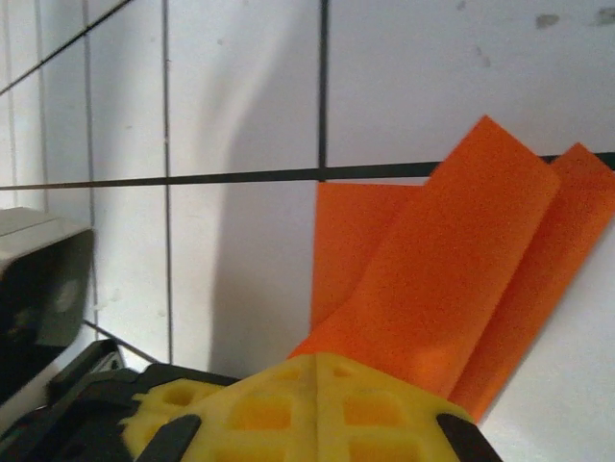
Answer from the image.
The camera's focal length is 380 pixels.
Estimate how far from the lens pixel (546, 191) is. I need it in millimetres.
83 mm
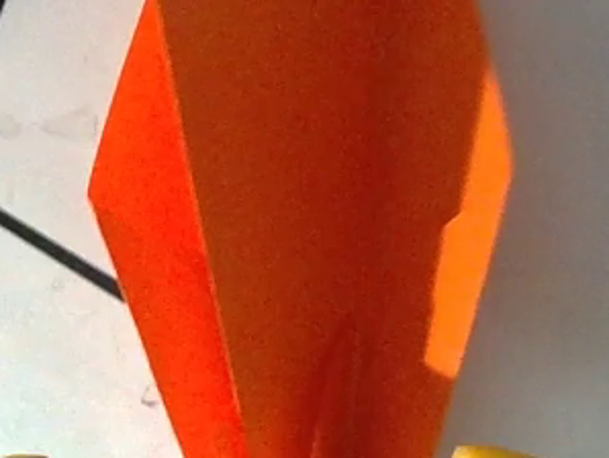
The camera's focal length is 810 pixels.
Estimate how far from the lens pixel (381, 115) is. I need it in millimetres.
154 mm
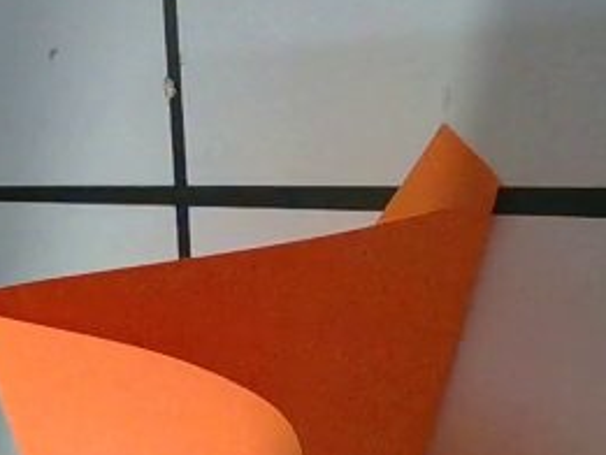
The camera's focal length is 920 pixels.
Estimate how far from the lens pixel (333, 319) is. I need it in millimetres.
122 mm
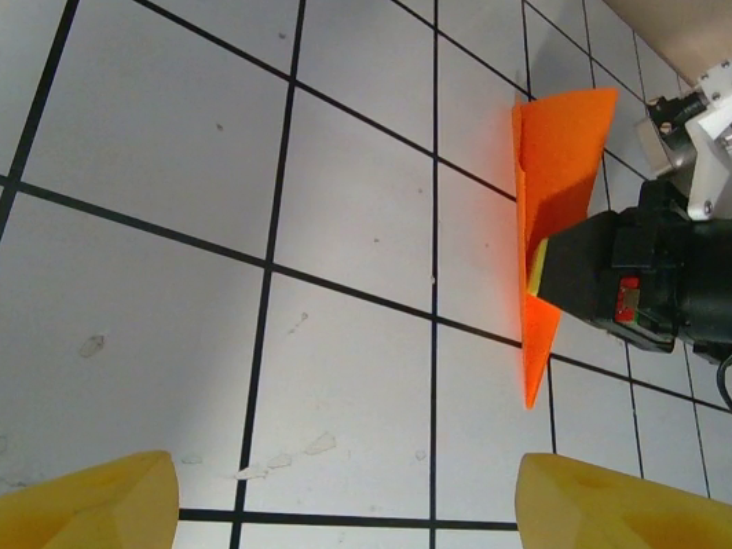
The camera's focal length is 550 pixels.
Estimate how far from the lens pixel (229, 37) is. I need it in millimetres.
252 mm
